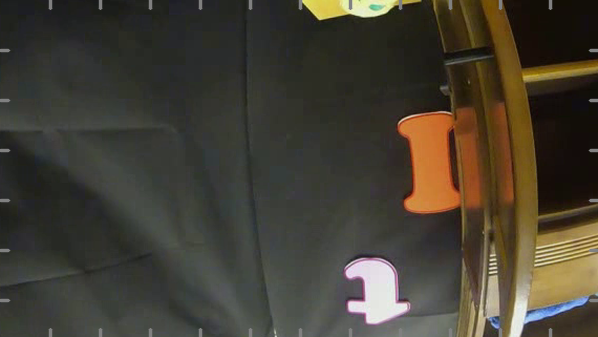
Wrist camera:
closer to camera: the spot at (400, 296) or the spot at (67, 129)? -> the spot at (67, 129)
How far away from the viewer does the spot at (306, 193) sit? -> 43.0 inches
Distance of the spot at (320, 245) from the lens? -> 43.2 inches
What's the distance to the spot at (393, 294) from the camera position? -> 40.3 inches
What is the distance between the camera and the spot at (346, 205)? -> 41.7 inches
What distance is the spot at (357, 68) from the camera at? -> 39.8 inches
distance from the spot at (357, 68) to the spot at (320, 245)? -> 26.3 inches
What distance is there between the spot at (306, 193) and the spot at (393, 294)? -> 19.2 inches
